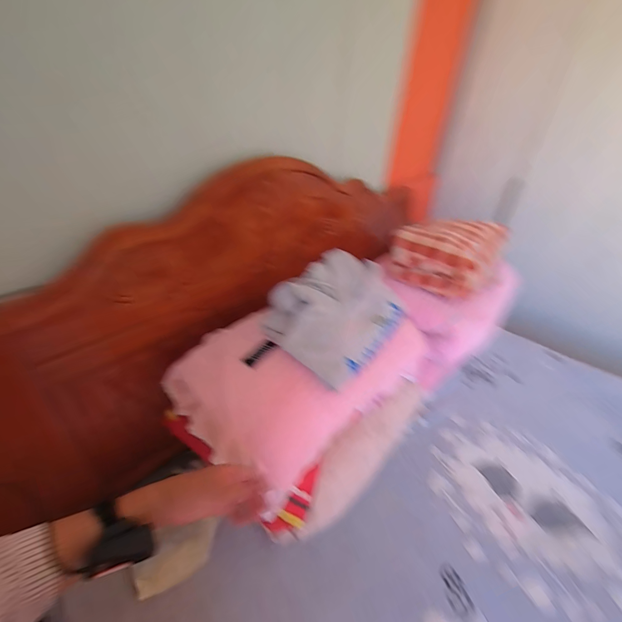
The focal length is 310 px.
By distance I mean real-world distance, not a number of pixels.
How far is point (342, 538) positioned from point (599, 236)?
6.168ft

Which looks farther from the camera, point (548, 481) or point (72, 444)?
point (548, 481)

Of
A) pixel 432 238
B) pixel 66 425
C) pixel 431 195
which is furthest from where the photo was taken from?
pixel 431 195

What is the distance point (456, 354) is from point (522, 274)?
1.17 metres

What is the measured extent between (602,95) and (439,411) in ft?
5.01

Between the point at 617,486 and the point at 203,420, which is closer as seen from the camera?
the point at 203,420

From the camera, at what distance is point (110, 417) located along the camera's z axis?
785 millimetres

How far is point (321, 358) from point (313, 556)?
1.577 feet

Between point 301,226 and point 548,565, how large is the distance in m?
1.18

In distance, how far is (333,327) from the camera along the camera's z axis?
0.68 m

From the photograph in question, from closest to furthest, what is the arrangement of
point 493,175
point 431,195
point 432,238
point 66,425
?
point 66,425, point 432,238, point 493,175, point 431,195

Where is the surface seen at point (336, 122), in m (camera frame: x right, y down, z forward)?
(0.083, -0.610, 1.009)

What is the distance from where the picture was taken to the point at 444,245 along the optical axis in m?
1.01

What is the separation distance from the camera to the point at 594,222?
1589 mm

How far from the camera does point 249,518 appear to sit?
476 millimetres

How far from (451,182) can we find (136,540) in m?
2.12

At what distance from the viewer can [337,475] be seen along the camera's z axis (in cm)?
73.2

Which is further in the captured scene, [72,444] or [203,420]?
[72,444]

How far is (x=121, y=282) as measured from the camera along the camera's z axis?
69.5 centimetres

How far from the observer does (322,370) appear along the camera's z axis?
2.222ft

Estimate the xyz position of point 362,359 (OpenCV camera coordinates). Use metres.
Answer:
(0.114, 0.108, 0.695)

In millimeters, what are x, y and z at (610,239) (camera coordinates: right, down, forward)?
(1506, -357, 1570)

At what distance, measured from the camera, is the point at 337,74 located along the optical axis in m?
0.86
